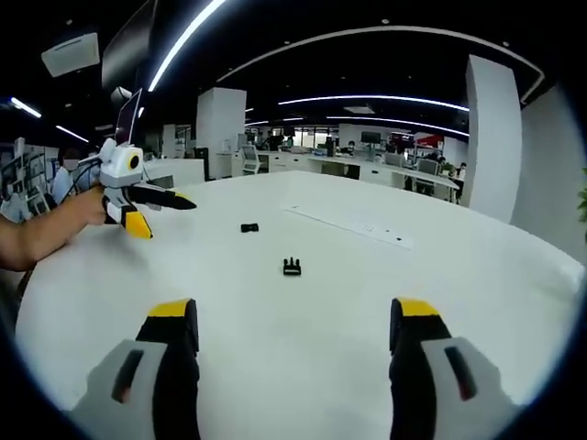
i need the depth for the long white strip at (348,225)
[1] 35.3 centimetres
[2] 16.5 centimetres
1
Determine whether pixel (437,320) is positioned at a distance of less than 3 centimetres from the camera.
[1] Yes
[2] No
2
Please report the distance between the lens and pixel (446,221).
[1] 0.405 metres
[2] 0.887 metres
1
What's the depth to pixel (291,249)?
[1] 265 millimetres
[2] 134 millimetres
1
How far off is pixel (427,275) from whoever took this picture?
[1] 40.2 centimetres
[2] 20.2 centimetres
2
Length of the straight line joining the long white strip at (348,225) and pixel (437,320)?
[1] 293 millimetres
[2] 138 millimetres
1
